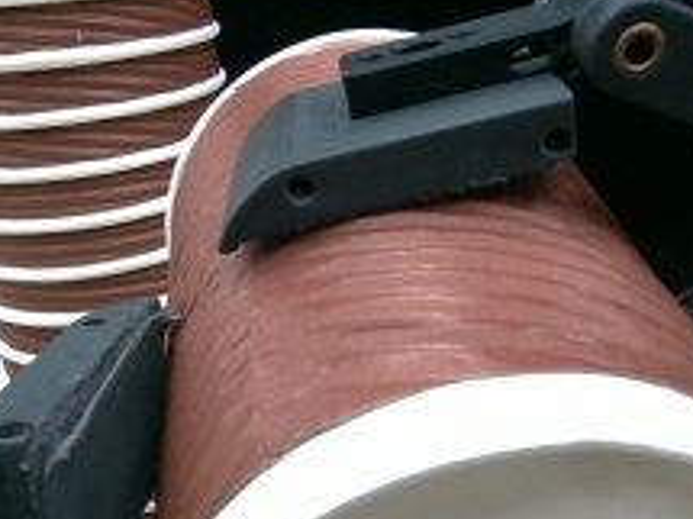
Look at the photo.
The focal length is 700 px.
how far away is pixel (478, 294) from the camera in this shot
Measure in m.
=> That's 0.061 meters.
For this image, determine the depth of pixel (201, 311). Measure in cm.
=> Maybe 8.2 centimeters.
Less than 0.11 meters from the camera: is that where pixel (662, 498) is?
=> yep
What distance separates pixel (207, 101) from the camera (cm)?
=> The camera is 20.2 centimeters from pixel (207, 101).
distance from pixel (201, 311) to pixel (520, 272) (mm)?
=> About 38 millimeters.
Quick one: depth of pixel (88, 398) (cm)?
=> 7.6 centimeters or so.
